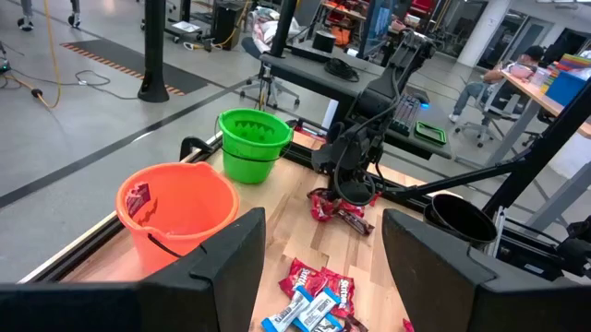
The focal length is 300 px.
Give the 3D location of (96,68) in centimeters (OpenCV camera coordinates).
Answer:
(-194.7, -97.0, 286.0)

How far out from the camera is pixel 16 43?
278.7 centimetres

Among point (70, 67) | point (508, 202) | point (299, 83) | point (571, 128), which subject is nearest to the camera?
point (571, 128)

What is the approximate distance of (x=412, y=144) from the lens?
1059 mm

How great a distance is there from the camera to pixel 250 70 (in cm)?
401.8

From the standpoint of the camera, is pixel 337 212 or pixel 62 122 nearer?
pixel 337 212

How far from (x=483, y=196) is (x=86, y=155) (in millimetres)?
3336

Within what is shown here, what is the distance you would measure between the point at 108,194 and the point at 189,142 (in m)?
1.25

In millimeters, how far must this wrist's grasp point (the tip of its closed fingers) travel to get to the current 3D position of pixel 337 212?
606

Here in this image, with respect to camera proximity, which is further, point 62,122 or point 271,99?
point 271,99

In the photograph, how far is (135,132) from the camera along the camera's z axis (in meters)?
2.23

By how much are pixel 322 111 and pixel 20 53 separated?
2877mm

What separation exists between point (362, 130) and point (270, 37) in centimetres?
270.1

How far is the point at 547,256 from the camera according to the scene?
778 millimetres

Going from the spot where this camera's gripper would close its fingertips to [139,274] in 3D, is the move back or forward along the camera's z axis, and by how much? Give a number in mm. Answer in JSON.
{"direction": "forward", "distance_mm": 356}

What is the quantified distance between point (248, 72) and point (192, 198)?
373.1 cm

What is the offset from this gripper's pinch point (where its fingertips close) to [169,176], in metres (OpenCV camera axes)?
(-0.224, -0.007, 0.386)

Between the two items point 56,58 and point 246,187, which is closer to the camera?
point 246,187

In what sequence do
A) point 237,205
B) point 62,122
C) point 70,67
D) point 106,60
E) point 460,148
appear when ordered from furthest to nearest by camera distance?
point 460,148 → point 106,60 → point 70,67 → point 62,122 → point 237,205

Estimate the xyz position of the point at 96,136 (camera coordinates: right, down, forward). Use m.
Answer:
(-1.400, -0.223, 2.060)

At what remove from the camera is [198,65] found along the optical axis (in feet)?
11.97

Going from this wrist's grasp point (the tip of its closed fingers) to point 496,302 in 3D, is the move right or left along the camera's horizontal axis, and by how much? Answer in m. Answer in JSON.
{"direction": "right", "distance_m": 0.027}

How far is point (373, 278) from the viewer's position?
0.59 m

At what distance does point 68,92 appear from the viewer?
2411mm

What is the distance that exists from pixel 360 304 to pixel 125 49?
12.884 ft

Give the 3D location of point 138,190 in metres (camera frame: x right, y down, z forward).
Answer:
(-0.246, 0.033, 0.460)

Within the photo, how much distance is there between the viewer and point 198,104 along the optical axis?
112.26 inches
